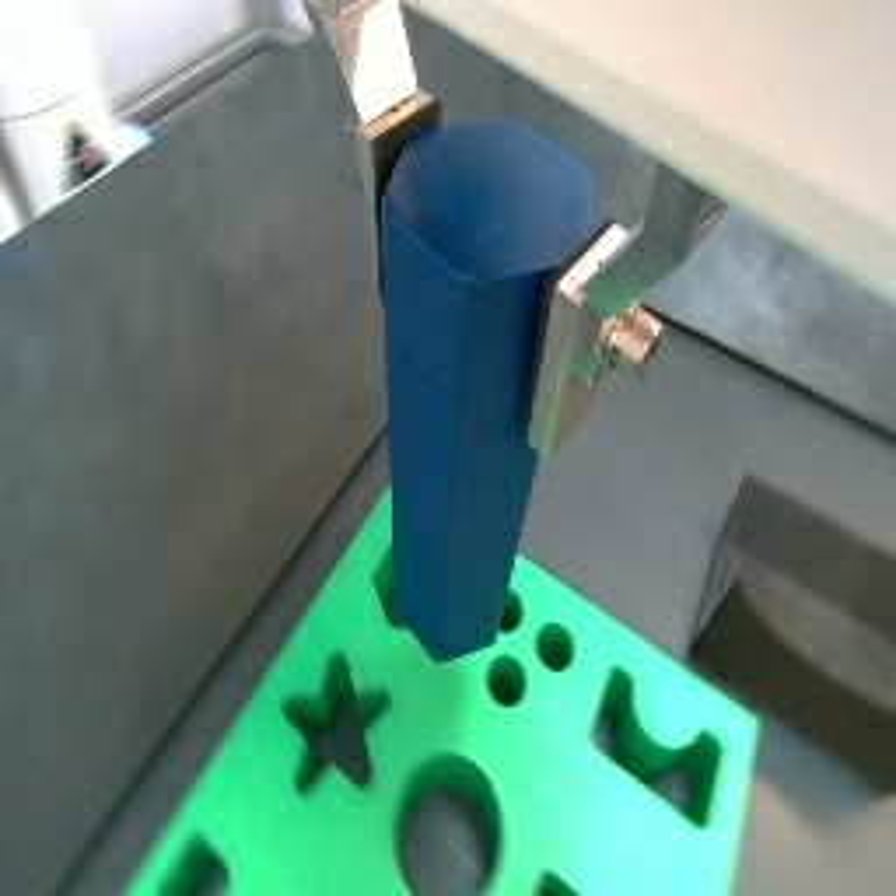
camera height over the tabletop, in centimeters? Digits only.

33.1

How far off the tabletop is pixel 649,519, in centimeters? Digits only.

0.0

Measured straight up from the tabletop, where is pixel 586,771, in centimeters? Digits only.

5.0

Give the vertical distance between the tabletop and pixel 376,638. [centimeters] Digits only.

4.9

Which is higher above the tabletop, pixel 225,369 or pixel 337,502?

pixel 225,369

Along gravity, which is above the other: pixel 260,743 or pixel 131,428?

pixel 131,428

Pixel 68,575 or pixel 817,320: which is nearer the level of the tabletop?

pixel 817,320

